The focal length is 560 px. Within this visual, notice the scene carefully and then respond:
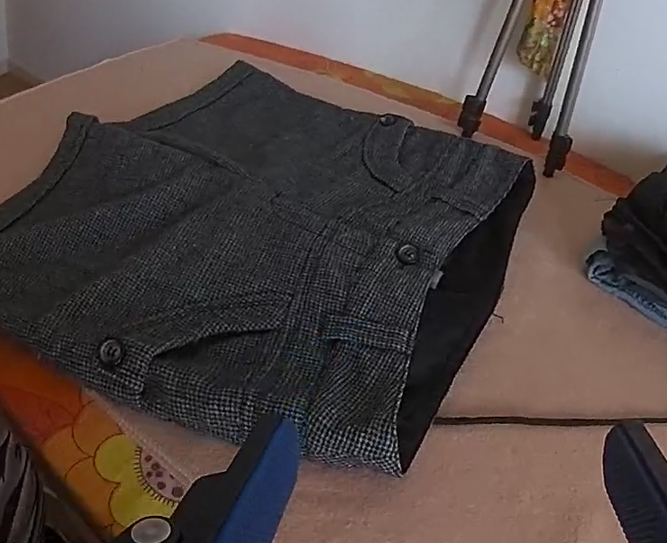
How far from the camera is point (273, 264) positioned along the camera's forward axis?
0.384 m

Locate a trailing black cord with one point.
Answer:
[609, 421]

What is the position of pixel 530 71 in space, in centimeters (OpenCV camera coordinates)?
(24.4, -25.8, 64.9)

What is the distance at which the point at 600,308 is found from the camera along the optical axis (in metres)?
0.418

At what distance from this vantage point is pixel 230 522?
8.2 centimetres

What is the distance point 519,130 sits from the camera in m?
0.682

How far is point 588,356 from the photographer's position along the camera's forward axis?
375mm

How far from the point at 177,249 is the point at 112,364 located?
0.104 meters

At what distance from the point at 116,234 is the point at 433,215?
257 millimetres

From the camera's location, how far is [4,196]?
0.440 metres

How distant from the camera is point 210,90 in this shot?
0.578 meters

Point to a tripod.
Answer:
(577, 13)

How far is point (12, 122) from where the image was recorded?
532mm

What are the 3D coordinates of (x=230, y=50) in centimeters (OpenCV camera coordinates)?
(-16.9, -33.3, 79.8)

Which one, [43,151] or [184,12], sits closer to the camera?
[43,151]

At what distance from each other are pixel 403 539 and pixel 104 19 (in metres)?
1.278

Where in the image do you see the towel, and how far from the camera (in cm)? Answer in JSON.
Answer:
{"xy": [533, 517], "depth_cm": 27.6}

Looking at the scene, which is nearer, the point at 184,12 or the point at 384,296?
the point at 384,296

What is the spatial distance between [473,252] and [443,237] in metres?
0.027

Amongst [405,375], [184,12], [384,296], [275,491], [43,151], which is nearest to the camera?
[275,491]
